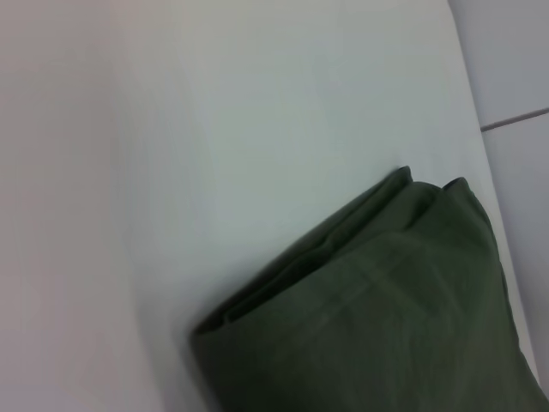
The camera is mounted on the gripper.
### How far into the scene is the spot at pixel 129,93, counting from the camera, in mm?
176 millimeters

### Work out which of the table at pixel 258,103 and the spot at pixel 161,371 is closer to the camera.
The spot at pixel 161,371

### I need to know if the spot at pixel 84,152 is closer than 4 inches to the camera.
No

